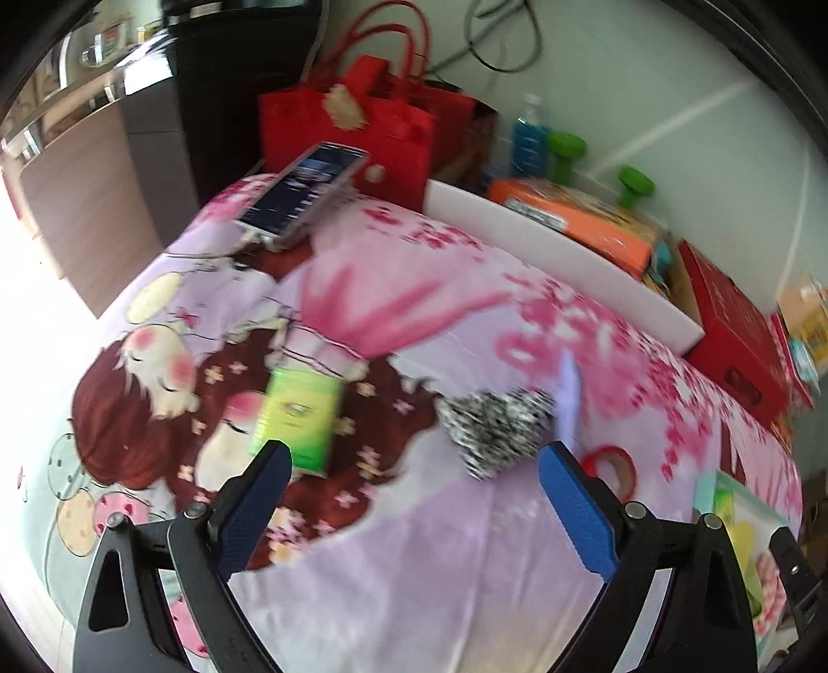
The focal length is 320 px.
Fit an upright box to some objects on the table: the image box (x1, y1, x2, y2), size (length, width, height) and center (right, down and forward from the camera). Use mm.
- black and white cloth: [436, 388, 555, 480]; [65, 54, 49]; [50, 59, 194] mm

